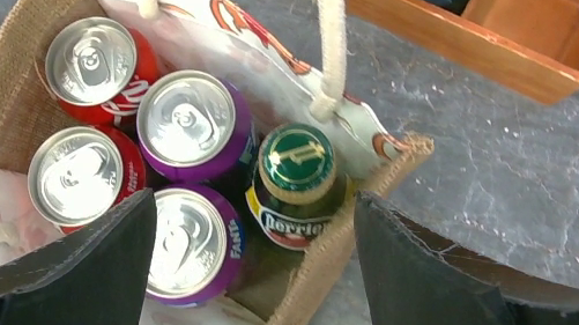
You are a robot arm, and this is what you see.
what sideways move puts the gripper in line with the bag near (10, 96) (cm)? Left 13.2 centimeters
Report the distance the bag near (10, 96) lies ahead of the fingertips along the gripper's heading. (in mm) 97 millimeters
